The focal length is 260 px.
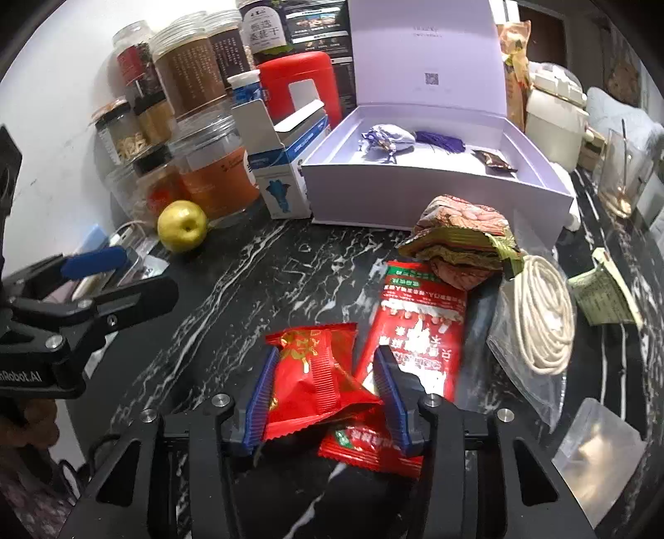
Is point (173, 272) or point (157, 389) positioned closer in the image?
point (157, 389)

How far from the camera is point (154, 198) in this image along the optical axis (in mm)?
232

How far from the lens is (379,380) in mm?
103

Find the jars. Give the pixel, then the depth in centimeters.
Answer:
[208,173], 20.6 centimeters

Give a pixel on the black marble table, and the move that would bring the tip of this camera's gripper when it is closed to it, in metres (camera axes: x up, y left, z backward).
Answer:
(232, 298), offset (0.025, 0.074, -0.059)

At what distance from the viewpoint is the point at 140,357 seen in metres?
0.17

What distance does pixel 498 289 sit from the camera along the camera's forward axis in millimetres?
148

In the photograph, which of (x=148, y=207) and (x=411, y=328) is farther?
(x=148, y=207)

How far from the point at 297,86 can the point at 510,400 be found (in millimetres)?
338

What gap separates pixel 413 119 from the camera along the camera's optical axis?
29.5 cm

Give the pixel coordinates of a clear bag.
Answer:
[540, 319]

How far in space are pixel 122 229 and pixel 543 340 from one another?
0.44 metres

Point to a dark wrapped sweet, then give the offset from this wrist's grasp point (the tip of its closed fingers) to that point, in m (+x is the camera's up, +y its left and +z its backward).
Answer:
[496,161], offset (0.184, -0.204, -0.105)

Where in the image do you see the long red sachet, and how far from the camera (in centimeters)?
(415, 327), 13.4 centimeters

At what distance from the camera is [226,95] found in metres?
0.19

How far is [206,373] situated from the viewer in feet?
0.49

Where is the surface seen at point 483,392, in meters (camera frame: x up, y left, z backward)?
(-0.059, -0.085, -0.111)

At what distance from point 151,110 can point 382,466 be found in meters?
0.43

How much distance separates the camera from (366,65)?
267 millimetres

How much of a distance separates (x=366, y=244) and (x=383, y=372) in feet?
0.40

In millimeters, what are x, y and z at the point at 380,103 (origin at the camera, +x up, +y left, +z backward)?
(257, -77, -295)

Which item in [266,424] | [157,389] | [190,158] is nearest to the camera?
[266,424]

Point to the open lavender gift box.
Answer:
(434, 191)
